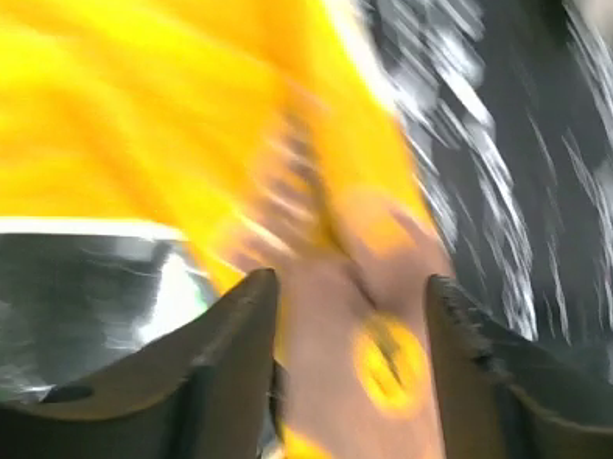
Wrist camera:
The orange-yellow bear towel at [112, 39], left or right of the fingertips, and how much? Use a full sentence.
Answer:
The lateral offset of the orange-yellow bear towel at [112, 39] from the gripper fingertips is 12.1 centimetres left.
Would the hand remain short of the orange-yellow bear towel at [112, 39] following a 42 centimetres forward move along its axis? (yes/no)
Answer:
no
